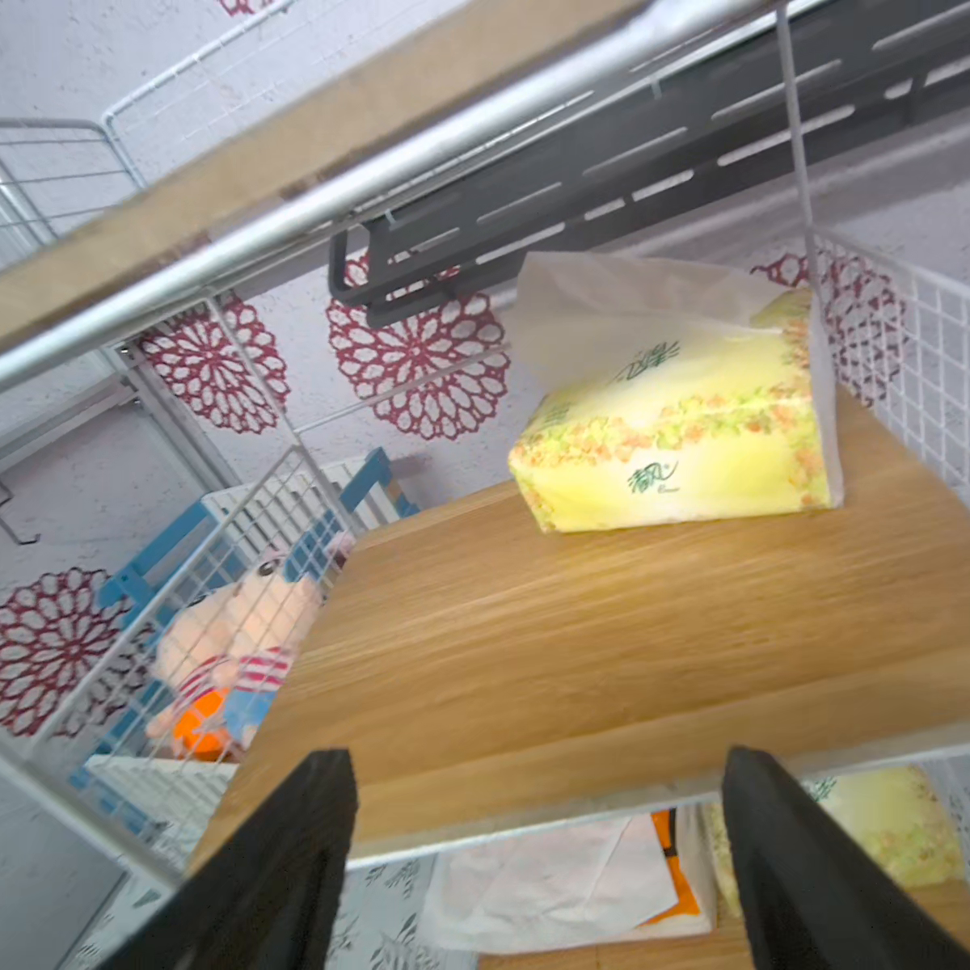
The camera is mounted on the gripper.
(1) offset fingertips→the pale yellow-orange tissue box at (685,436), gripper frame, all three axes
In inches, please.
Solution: 2.1 to the right, then 0.4 up, then 4.8 forward
